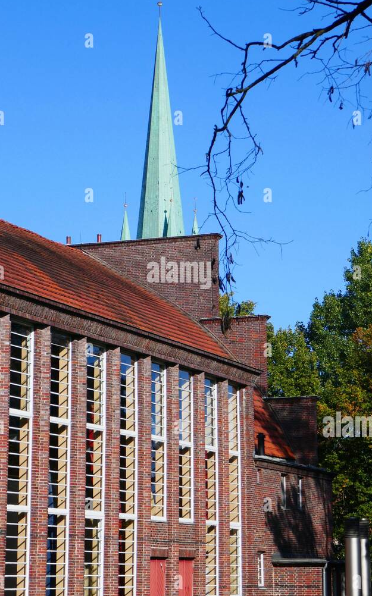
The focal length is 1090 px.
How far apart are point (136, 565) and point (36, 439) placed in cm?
589

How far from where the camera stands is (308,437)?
43.5 meters

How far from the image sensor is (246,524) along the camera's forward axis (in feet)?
117

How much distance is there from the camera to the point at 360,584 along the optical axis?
36.7 metres

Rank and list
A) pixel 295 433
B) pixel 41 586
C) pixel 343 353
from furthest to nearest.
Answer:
pixel 343 353 > pixel 295 433 > pixel 41 586

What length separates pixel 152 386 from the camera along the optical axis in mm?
31691

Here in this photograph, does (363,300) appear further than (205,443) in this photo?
Yes

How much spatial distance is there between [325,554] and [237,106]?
1459 inches

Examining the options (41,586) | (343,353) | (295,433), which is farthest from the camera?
(343,353)

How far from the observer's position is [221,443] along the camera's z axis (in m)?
34.7

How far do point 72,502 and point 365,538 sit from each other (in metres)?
14.3

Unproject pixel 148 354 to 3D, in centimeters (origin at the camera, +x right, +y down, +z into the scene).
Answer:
(-107, 160, 3090)

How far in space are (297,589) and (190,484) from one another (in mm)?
7595

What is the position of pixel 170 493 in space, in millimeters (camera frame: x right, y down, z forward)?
(-449, 5684, 31498)

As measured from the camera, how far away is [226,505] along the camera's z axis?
34.7 m

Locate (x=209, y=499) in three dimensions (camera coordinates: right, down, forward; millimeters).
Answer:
(726, 6299, 33988)

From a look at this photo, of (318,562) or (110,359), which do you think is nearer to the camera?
(110,359)

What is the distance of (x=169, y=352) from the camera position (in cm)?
3190

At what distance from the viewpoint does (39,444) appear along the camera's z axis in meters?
25.8

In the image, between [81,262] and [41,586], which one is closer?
[41,586]

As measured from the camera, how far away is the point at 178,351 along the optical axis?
106ft

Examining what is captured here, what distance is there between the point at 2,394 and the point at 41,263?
270 inches

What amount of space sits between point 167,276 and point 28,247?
943 centimetres
